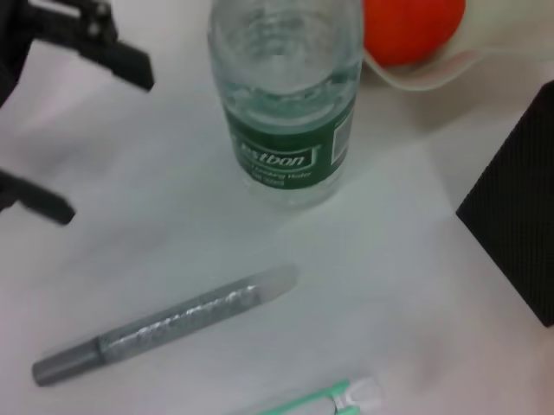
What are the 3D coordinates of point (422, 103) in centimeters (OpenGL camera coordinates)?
(8.2, 6.2, -30.7)

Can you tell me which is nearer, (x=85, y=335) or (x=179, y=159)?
(x=85, y=335)

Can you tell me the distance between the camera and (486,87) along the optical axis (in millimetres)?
309

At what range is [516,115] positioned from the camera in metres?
0.301

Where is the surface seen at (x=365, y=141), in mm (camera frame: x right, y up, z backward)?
(47, 39, -298)

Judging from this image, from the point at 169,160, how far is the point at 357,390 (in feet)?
0.522

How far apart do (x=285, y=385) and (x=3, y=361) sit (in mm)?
138

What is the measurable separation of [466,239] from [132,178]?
183 millimetres

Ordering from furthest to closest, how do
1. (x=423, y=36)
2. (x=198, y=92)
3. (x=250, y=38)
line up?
(x=198, y=92)
(x=423, y=36)
(x=250, y=38)

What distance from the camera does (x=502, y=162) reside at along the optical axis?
22.0 centimetres

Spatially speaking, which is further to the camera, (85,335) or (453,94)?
(453,94)

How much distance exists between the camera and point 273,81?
0.188 meters

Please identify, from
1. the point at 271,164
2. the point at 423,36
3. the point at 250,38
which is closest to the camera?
the point at 250,38

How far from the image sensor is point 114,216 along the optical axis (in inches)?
11.26

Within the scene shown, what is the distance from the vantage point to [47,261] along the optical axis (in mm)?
277

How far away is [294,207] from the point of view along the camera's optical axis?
28.4 cm

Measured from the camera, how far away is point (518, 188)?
0.721 feet

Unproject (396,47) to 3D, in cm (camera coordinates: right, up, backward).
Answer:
(6.0, 8.5, -27.8)

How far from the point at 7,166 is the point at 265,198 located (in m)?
0.150

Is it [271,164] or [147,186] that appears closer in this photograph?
[271,164]

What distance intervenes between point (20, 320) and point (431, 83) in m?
0.235

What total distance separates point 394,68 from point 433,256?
112 millimetres

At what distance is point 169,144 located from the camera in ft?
0.994
